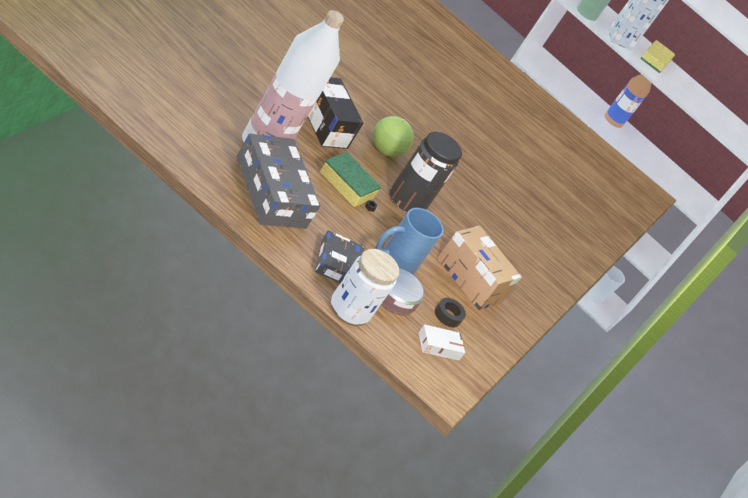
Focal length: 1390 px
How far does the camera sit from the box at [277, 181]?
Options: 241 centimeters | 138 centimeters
241 centimeters
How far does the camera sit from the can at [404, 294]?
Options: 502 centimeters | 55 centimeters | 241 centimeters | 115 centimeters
241 centimeters
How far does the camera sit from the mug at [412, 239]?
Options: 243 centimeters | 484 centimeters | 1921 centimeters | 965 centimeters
243 centimeters
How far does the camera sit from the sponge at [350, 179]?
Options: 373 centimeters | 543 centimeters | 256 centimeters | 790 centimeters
256 centimeters
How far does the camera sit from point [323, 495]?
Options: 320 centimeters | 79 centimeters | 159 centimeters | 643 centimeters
320 centimeters
